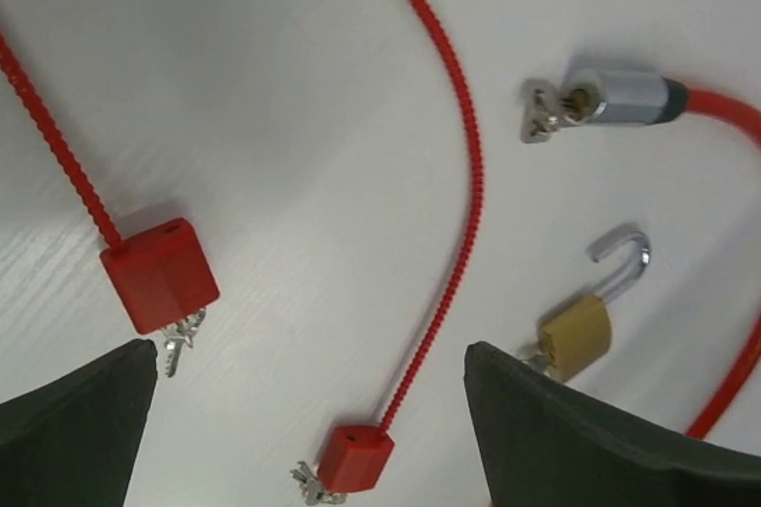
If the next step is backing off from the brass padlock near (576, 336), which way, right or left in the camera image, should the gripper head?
left

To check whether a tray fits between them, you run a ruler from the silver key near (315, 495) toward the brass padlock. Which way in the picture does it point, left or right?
right

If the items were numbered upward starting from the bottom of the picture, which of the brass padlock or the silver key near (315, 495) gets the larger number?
the brass padlock

